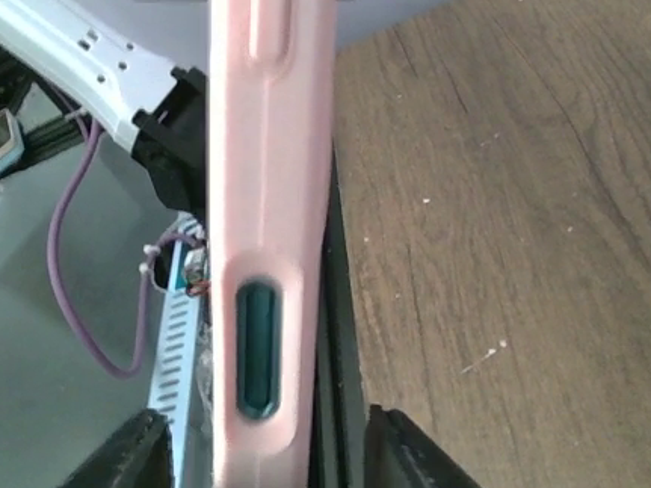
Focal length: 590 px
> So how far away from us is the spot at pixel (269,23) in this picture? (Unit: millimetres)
55
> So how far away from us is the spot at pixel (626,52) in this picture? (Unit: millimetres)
483
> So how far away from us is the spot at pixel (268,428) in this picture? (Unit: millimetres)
71
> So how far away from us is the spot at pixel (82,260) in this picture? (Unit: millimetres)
612
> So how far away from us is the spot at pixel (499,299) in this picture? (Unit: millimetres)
390
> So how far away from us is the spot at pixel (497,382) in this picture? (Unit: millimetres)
355
